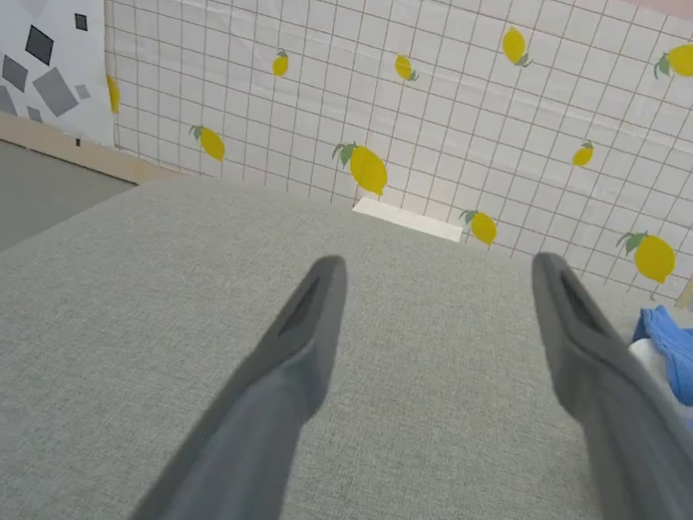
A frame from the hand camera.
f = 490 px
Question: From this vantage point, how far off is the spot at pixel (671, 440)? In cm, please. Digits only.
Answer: 6.1

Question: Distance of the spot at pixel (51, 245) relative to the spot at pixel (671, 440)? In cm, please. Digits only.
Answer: 41.2

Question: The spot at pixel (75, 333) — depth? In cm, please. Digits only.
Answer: 29.7

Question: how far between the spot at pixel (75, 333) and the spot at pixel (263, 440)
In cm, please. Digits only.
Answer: 26.2

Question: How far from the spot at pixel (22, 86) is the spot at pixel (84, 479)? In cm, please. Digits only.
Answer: 120.5

